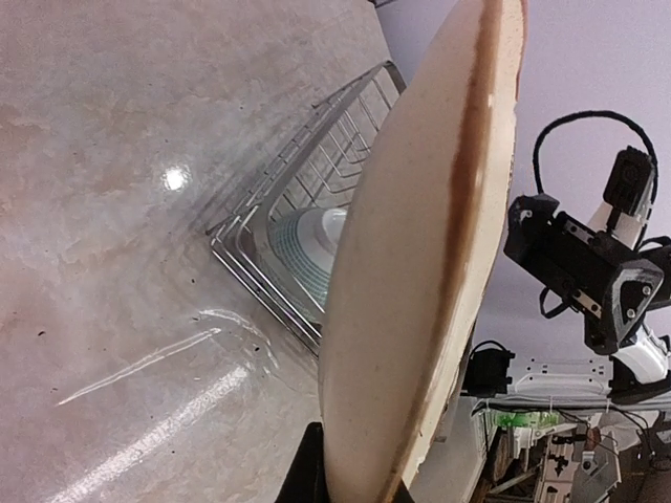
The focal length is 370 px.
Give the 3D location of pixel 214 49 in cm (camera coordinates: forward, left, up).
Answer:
(32.9, 12.6, 20.9)

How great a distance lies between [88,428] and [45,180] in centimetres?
18.1

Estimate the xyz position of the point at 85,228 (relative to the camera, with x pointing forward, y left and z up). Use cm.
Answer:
(22.6, 18.2, 1.7)

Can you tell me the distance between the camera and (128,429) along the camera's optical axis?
0.765 ft

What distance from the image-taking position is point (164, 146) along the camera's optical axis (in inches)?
11.18

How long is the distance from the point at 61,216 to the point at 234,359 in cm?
19.6

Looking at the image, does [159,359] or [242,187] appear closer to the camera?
[159,359]

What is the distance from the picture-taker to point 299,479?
6.6 cm

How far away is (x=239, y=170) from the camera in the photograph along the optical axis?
0.351 m

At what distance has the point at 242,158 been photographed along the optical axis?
0.354m

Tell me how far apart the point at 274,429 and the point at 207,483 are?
95 mm

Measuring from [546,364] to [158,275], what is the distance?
599mm

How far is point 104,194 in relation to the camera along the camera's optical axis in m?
0.240

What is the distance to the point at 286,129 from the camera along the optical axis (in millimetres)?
410

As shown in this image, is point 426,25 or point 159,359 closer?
point 159,359

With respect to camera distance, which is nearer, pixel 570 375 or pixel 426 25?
pixel 570 375

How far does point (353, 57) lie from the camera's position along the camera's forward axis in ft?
1.800
